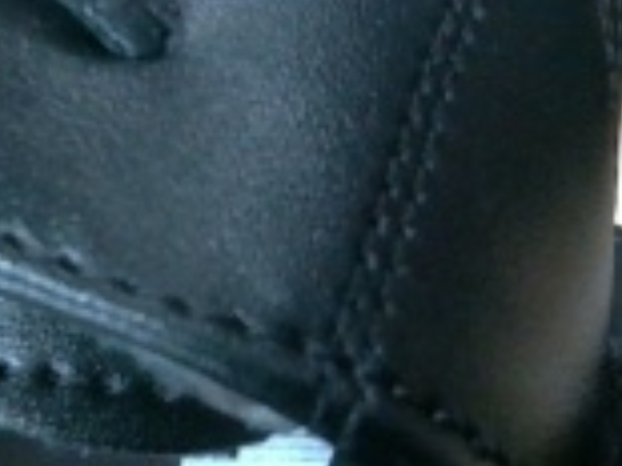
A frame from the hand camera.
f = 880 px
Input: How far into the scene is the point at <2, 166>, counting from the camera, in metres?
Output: 0.065
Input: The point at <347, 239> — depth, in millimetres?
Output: 64
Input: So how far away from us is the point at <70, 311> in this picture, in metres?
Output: 0.061
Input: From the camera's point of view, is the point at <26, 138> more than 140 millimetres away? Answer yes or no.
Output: No
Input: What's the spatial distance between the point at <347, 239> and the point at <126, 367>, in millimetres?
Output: 17
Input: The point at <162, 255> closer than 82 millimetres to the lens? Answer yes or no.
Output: Yes
